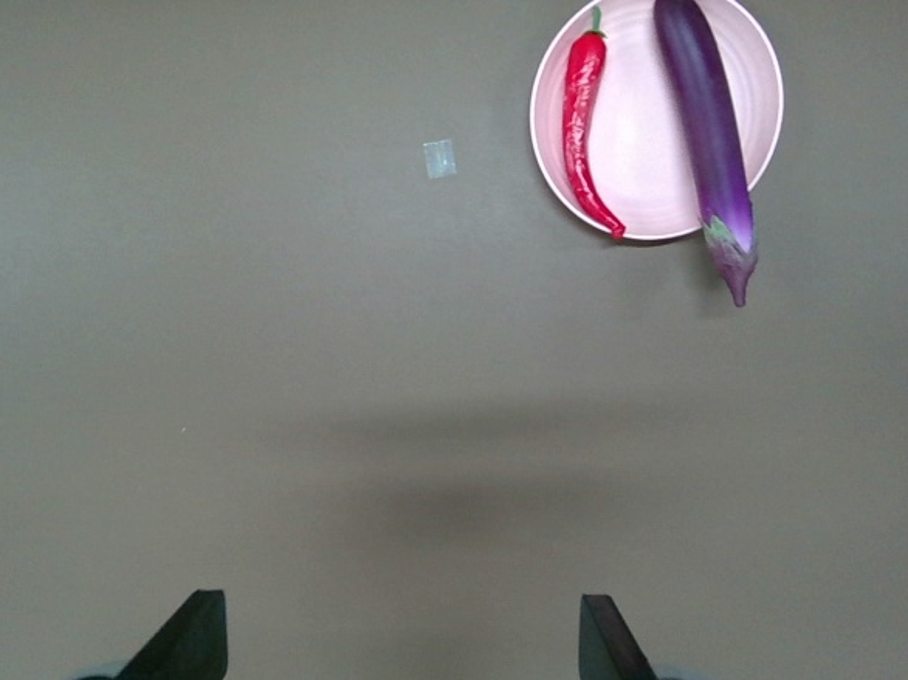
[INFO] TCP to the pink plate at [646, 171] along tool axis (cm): 35.6
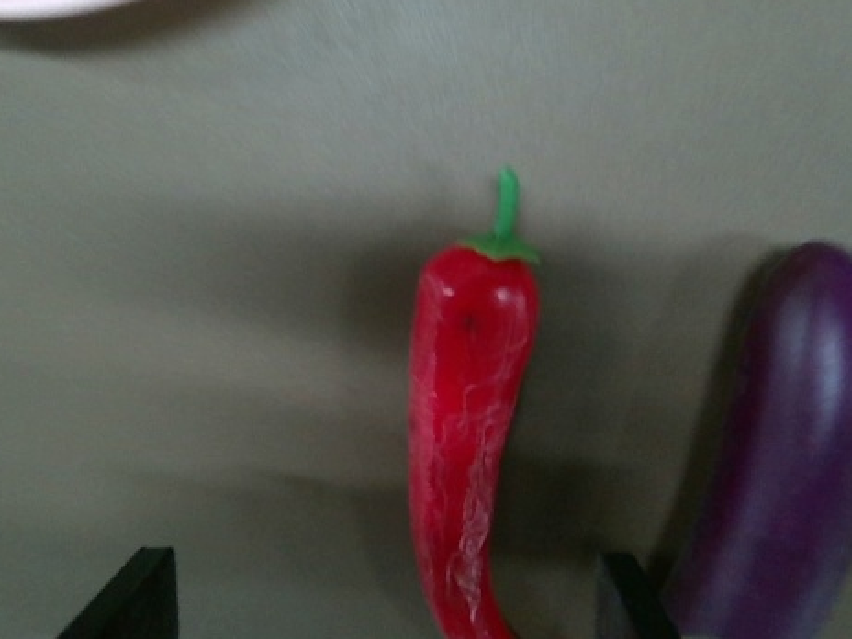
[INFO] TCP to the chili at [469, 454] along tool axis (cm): 2.0
